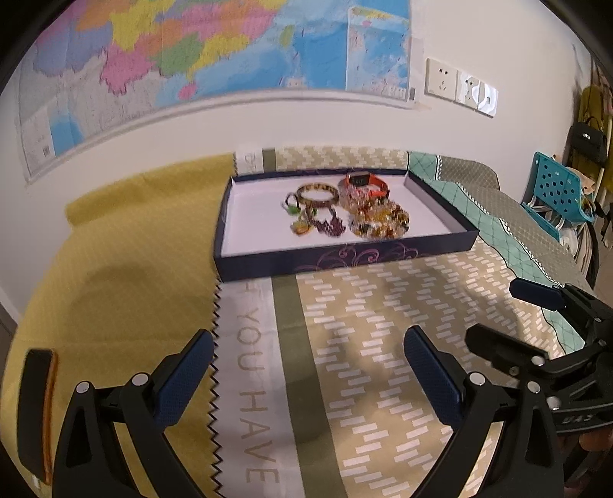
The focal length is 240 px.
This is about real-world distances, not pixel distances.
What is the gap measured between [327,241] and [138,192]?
0.37 m

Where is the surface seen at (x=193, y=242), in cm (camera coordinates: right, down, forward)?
(-13.5, -2.6, 25.4)

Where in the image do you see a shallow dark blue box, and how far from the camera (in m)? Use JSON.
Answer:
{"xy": [441, 249], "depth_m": 0.235}

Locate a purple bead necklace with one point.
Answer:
(330, 226)

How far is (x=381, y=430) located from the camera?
11.7cm

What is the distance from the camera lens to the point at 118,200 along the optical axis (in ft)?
1.11

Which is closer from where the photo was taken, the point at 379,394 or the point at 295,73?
the point at 379,394

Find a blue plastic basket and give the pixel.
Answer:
[556, 192]

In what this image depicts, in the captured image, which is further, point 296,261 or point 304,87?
point 304,87

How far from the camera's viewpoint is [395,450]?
10.5 centimetres

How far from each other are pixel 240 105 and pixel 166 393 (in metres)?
0.42

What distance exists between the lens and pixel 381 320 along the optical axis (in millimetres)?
181

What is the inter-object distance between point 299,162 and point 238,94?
0.556 ft

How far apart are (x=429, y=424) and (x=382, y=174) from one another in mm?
358

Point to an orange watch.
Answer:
(366, 184)

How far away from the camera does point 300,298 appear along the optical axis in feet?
0.65

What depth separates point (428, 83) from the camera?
0.33 meters

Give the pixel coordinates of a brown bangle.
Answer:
(318, 194)

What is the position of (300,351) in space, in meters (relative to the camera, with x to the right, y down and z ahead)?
(-0.005, 0.063, 0.162)

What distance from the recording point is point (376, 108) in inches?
14.43

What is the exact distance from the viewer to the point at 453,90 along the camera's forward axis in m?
0.34

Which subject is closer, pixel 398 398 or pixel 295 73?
pixel 398 398
